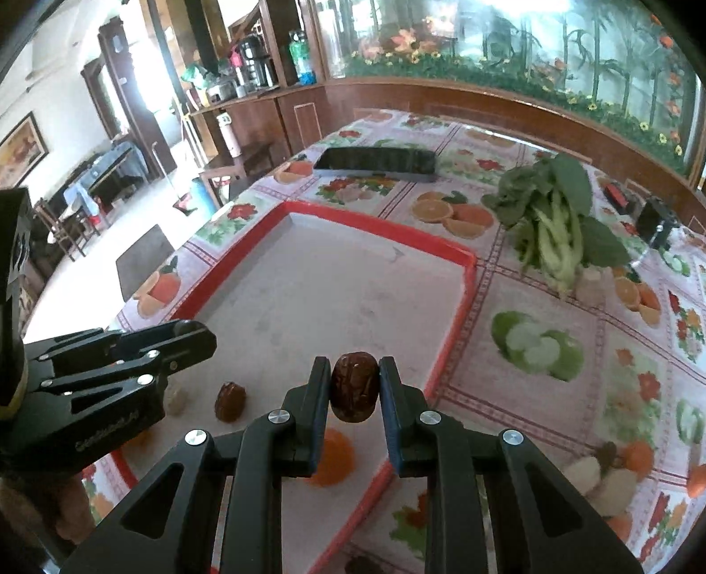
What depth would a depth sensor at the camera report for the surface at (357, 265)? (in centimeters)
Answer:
23.9 centimeters.
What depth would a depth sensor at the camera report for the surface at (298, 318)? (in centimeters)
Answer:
21.3 centimeters.
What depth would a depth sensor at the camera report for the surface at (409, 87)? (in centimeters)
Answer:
89.8 centimeters.
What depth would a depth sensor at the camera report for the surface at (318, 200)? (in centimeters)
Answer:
31.8 centimeters.
